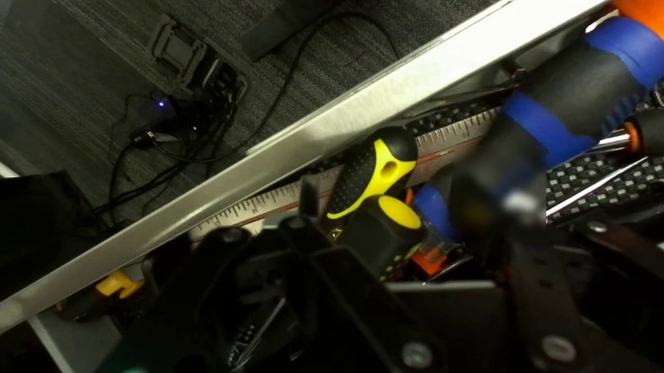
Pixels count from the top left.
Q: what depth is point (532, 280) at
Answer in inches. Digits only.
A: 3.4
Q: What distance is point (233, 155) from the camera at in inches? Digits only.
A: 47.4
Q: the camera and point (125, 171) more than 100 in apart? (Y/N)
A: N
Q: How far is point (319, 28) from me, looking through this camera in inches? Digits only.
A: 42.1
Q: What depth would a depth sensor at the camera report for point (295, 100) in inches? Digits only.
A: 44.4
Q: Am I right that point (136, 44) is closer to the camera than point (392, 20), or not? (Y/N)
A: N
